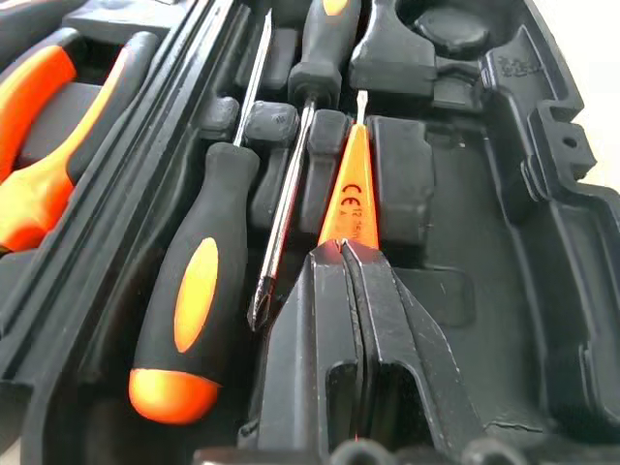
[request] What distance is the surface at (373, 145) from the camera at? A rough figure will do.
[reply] ~131mm
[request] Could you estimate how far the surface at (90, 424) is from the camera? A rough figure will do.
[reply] ~86mm
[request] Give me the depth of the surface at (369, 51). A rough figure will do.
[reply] ~159mm
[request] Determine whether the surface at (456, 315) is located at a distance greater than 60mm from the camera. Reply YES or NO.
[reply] YES
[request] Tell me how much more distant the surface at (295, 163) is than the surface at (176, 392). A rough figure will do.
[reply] ~42mm
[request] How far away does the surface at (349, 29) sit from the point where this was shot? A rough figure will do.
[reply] ~168mm
